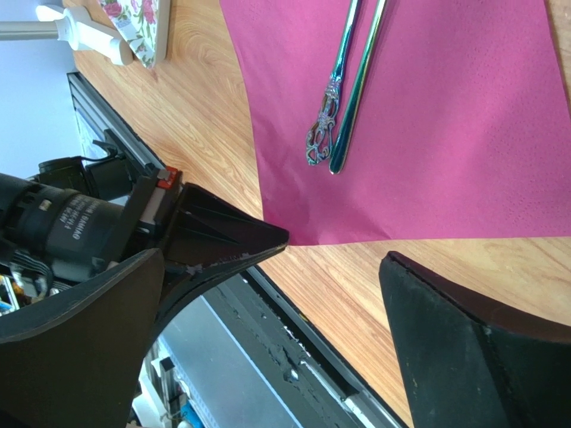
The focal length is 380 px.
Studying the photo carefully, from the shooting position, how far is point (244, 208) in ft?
1.242

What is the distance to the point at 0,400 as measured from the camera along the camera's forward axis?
0.061 m

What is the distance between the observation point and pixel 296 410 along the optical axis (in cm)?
43.2

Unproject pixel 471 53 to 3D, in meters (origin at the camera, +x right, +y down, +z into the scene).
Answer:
(0.082, -0.071, 0.171)

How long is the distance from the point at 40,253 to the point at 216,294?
321 mm

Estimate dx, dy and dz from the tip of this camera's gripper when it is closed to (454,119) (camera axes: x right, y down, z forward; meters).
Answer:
(0.088, -0.062, 0.038)

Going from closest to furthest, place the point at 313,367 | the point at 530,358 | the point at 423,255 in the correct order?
the point at 530,358 → the point at 423,255 → the point at 313,367

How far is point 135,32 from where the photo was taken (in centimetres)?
42.3

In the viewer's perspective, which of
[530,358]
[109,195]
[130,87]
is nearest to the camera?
[530,358]

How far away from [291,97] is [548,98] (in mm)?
157

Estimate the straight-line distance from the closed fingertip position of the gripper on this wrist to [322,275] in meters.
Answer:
0.175

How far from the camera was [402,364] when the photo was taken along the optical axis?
0.411ft

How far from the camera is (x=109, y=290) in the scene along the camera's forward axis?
3.95 inches

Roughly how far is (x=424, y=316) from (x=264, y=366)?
39.2 centimetres

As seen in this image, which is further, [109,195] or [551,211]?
[109,195]

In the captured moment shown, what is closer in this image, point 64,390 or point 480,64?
point 64,390

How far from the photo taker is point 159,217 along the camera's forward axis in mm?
214

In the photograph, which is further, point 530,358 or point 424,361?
point 424,361

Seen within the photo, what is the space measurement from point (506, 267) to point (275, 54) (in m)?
0.197

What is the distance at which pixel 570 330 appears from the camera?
7.5 cm

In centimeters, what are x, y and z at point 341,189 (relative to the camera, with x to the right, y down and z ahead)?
(3.8, -1.7, 26.4)

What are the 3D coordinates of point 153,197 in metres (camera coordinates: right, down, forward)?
(-0.077, -0.010, 0.222)

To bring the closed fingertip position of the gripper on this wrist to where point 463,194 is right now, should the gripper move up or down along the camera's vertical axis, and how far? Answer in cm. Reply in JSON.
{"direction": "up", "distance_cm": 2.6}

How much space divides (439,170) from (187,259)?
14.9 cm

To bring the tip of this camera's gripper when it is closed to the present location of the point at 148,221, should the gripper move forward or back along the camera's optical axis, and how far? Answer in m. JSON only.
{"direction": "forward", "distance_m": 0.060}

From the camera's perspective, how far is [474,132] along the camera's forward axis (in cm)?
18.2

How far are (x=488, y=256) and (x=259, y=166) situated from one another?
0.190 meters
